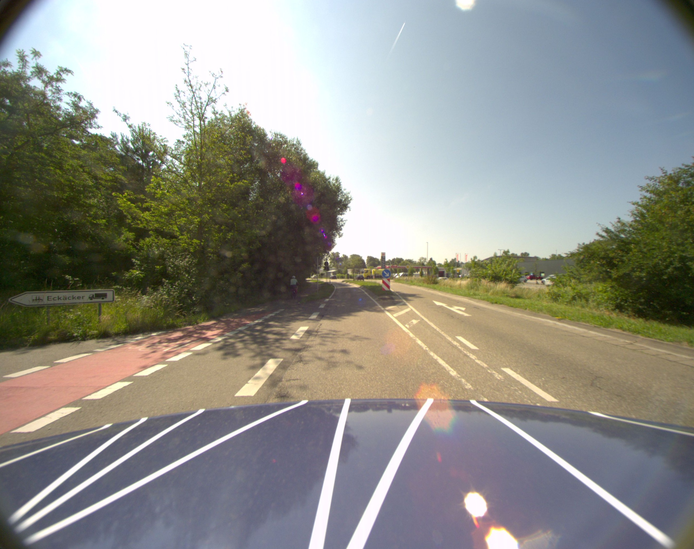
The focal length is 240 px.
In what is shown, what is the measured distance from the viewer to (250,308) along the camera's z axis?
13.9 meters

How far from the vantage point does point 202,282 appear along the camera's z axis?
466 inches

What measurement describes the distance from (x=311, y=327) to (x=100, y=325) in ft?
19.0

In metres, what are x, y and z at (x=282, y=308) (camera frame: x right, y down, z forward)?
(-3.65, 1.71, 13.58)

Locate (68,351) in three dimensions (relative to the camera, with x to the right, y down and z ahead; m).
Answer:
(-6.88, 1.81, 5.99)

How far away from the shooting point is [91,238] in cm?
1390

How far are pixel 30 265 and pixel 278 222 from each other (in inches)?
530

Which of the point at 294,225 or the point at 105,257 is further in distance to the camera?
the point at 294,225

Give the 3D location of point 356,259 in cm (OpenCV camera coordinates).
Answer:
(180, -377, 5291)

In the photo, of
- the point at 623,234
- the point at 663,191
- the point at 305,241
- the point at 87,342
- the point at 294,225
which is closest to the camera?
the point at 87,342

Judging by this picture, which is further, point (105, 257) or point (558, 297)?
point (105, 257)

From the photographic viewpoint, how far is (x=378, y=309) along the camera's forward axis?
12.0 m

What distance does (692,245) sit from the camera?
6.43m

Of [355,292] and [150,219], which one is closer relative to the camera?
[150,219]

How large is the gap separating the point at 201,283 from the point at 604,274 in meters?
15.2

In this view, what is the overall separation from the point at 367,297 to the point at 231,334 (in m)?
12.3

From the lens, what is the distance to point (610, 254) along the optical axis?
301 inches

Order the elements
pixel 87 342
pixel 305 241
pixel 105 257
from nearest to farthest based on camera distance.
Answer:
pixel 87 342 → pixel 105 257 → pixel 305 241

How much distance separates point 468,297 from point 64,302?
1796cm

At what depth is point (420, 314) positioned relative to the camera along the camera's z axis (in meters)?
10.2

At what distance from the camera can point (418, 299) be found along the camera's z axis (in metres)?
16.3

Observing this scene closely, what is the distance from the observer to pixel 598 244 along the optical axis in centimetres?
786

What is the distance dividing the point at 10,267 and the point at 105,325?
10.1 m
